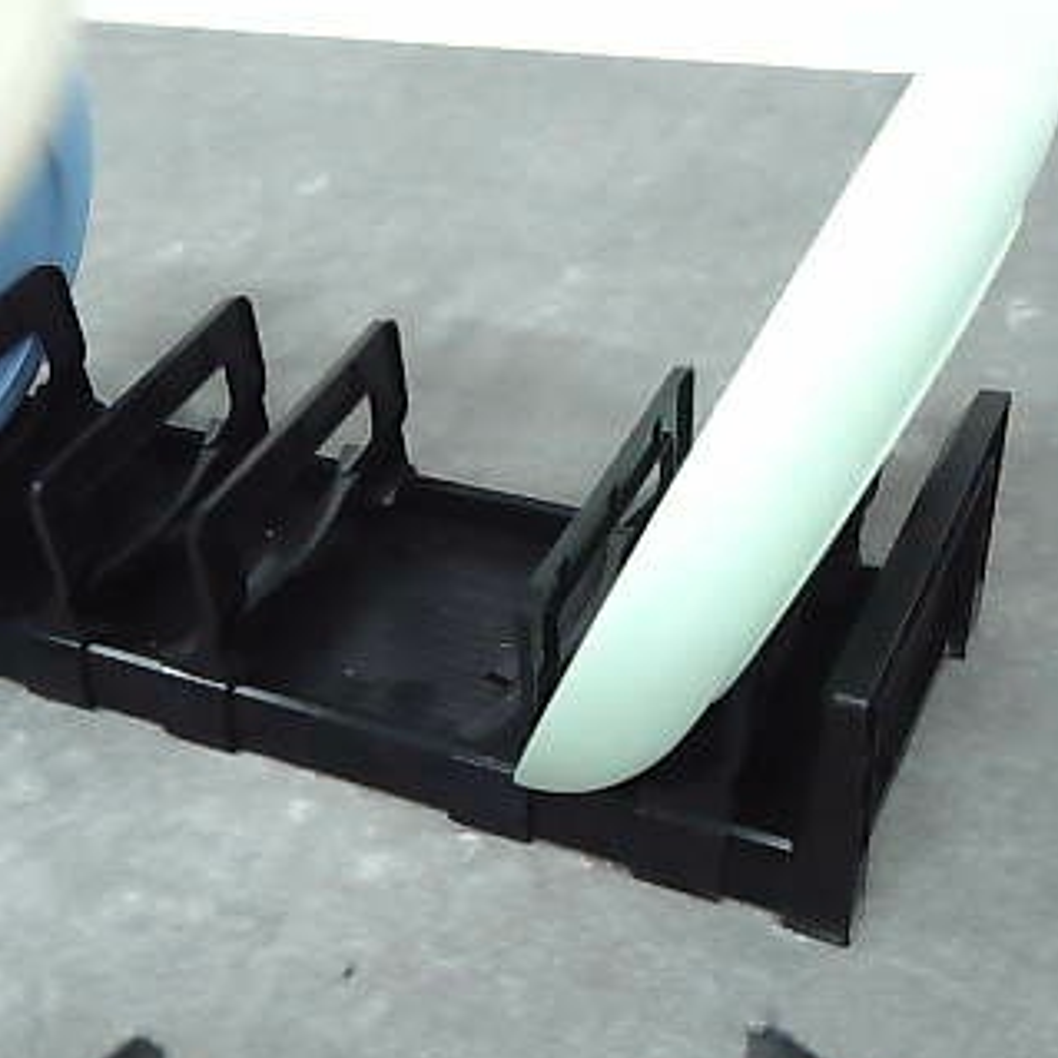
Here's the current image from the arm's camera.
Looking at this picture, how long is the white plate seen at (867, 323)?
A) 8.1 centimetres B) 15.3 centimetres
B
